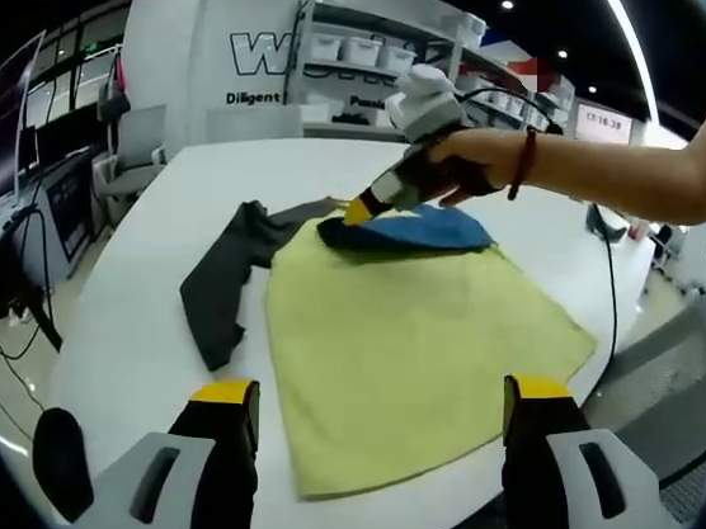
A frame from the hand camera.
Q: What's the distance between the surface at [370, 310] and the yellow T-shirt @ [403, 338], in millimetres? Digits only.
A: 45
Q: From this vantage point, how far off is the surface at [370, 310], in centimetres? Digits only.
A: 26.7
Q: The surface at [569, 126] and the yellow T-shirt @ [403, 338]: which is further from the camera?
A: surface at [569, 126]
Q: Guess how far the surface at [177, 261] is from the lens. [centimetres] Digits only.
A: 29.2
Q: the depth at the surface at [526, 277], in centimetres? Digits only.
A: 35.0
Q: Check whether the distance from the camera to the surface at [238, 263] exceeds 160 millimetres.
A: yes
